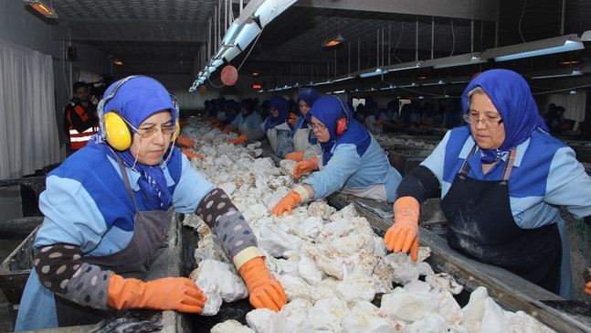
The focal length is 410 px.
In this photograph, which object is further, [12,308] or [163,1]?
[163,1]

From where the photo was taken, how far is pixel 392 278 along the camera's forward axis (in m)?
1.90

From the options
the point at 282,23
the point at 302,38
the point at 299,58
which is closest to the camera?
the point at 282,23

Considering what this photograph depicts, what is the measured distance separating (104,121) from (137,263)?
63 cm

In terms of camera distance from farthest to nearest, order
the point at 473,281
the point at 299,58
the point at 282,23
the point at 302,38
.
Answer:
the point at 299,58
the point at 302,38
the point at 282,23
the point at 473,281

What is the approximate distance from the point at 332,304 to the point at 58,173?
108 centimetres

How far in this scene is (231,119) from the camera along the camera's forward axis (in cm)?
1160

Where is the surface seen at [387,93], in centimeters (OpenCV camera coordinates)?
(520, -410, 2306)

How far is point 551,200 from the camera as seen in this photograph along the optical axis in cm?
200

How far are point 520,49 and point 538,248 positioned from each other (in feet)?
12.2

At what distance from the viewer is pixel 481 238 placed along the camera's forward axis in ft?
6.93

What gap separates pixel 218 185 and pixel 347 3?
14.1ft

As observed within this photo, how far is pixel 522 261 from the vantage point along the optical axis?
2.13 m

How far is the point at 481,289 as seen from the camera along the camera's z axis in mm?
1547

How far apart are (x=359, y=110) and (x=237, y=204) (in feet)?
49.2

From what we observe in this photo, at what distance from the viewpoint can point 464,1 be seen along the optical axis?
6926 mm

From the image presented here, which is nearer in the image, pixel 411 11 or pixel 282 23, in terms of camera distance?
pixel 411 11

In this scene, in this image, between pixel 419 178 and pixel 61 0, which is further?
pixel 61 0

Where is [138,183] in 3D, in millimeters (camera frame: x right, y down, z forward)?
(-636, 68, 1654)

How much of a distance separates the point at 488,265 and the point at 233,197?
185 centimetres

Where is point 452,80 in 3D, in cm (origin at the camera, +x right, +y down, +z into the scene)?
(550, -302, 1432)

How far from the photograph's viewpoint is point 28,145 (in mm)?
6637

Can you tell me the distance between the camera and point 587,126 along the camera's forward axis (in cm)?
1139
